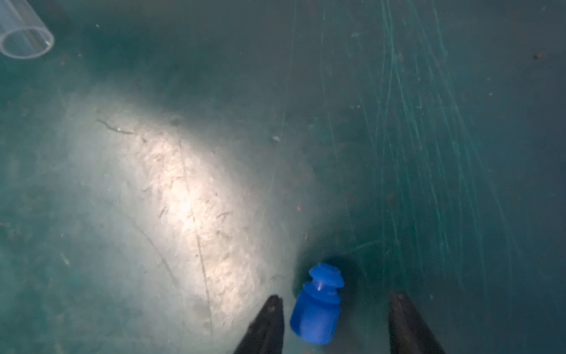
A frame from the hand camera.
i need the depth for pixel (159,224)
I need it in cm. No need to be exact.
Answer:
12 centimeters
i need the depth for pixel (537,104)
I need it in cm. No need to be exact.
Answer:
9 centimeters
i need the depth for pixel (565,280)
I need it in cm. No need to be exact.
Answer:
9 centimeters
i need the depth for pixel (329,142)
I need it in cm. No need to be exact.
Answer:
10 centimeters
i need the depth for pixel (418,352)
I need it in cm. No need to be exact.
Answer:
7 centimeters
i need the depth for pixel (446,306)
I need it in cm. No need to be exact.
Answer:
10 centimeters
